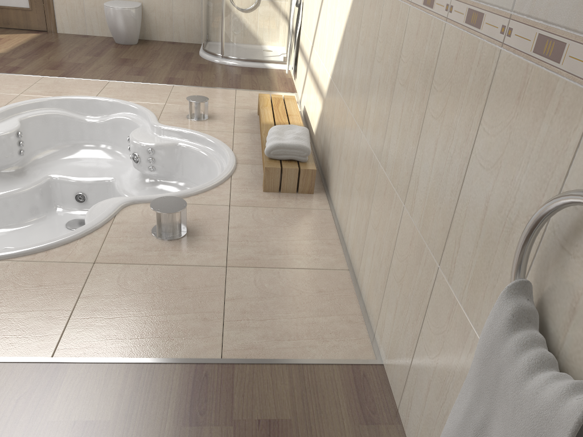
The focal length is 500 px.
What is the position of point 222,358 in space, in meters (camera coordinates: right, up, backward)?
(-0.21, -0.43, -1.55)

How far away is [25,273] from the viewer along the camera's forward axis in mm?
1829

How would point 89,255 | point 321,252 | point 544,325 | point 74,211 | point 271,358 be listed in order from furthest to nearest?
1. point 74,211
2. point 321,252
3. point 89,255
4. point 271,358
5. point 544,325

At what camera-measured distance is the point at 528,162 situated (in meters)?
0.85

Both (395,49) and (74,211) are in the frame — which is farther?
(74,211)

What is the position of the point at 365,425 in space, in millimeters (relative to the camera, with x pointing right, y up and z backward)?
(204, -571, -1389)

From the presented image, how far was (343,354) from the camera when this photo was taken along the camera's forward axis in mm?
1618

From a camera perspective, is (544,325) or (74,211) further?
(74,211)

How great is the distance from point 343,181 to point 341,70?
56 cm

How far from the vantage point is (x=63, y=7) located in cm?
526

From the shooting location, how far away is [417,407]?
1298 mm

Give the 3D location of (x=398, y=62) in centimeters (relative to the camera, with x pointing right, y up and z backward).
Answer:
(33, 48, -156)

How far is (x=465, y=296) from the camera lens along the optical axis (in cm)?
106

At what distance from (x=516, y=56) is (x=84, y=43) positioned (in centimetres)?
507

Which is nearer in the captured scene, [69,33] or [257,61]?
[257,61]

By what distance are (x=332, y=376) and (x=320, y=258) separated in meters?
0.64

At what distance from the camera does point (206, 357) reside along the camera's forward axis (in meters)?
1.55

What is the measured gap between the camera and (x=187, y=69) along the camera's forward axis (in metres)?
4.56

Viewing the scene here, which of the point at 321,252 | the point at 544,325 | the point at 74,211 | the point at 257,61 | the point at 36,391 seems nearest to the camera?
the point at 544,325

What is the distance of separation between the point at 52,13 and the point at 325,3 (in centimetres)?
366

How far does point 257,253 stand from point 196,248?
252mm

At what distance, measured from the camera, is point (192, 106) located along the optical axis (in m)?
3.38

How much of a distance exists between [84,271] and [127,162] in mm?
1860
